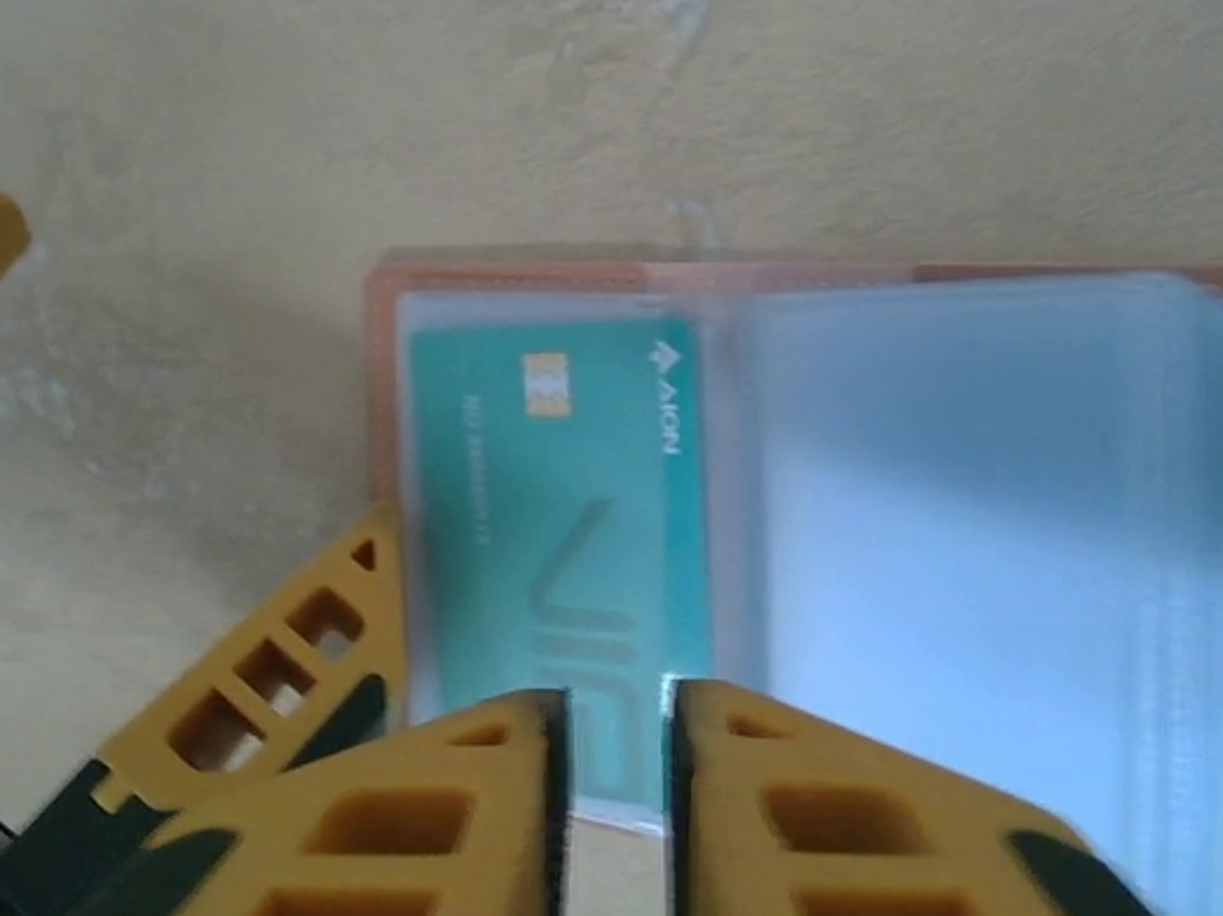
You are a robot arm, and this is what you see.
<question>How far away does the teal credit card at column 561, row 450 sit from the point where this was shot (centimetres)? Round it. Digits only.</question>
<answer>16</answer>
<question>Can u tell how long the teal credit card at column 561, row 450 is
Give it in centimetres. Round it. Digits only.</question>
<answer>9</answer>
